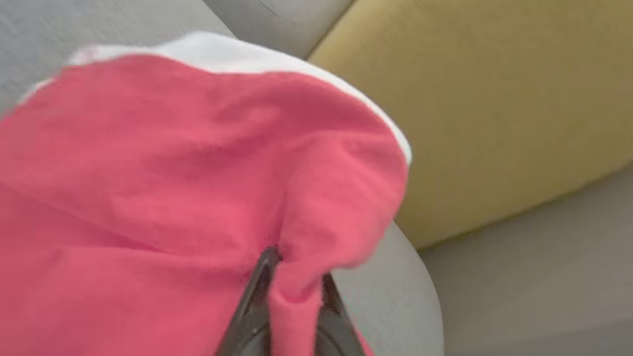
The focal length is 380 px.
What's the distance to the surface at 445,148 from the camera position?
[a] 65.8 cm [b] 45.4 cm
b
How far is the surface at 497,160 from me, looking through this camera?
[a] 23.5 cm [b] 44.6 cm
b
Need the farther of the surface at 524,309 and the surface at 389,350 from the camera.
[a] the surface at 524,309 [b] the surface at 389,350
a
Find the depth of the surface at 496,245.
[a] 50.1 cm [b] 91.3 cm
a
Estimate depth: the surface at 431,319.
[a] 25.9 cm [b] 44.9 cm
b
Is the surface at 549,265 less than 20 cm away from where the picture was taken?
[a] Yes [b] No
b
